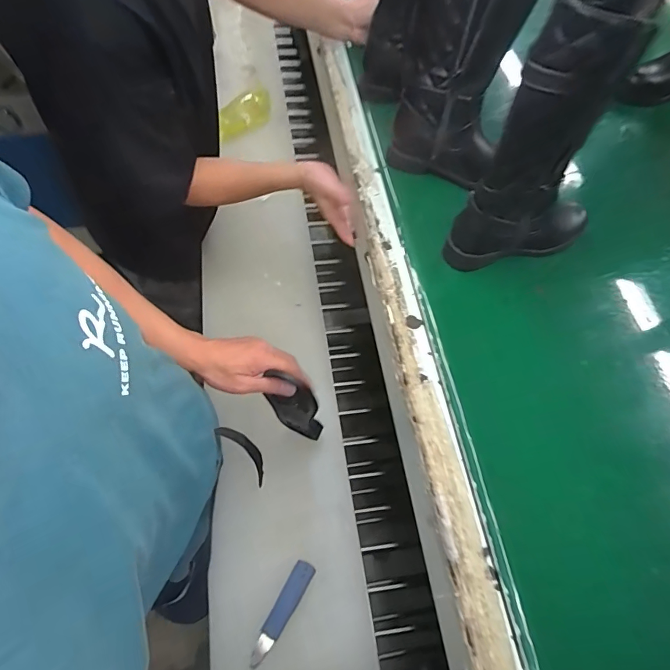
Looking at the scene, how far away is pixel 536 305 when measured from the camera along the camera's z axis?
589mm

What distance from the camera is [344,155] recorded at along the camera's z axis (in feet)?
2.250

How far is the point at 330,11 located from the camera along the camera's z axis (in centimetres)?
79.3

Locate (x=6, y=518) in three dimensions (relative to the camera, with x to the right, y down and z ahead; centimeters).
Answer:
(-14.7, 8.2, 17.6)

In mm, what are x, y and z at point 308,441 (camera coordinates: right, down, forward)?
(-49, 196, 749)

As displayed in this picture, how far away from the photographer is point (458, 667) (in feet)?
1.184

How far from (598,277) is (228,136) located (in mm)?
1000

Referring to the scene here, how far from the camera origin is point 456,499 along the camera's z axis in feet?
1.334

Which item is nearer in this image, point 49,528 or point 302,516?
point 49,528

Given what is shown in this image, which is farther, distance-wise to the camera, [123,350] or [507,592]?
[507,592]

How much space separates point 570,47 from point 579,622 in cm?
49.7

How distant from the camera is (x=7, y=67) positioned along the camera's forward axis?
1.318m

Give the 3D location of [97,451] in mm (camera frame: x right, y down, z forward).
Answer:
(-144, 71, 246)

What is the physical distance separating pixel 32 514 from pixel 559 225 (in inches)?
24.14

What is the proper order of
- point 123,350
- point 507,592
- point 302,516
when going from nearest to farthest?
1. point 123,350
2. point 507,592
3. point 302,516

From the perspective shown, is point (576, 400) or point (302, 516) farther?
point (302, 516)

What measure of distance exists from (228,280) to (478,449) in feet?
2.115

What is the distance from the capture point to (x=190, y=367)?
1.784 feet

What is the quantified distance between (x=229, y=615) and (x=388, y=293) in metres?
0.526

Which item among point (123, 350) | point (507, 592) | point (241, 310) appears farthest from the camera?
point (241, 310)

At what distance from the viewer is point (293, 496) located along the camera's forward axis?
69.8 centimetres

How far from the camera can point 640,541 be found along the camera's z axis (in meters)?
0.415

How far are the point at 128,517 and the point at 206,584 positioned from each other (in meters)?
0.416
